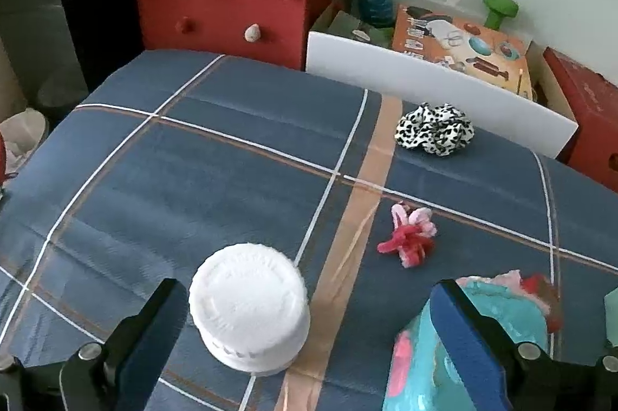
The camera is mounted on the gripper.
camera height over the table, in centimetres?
23.0 cm

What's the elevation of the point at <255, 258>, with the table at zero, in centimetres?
9.6 cm

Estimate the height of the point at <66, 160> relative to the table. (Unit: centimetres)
0.0 cm

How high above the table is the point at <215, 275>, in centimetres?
9.6 cm

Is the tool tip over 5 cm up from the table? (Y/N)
Y

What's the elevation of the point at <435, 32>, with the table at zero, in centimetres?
2.8 cm

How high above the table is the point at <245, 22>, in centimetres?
1.9 cm

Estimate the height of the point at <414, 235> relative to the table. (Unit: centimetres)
1.9 cm

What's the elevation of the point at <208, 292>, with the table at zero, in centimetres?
9.5 cm

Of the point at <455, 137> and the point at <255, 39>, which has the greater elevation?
The point at <455, 137>

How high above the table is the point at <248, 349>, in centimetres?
9.4 cm

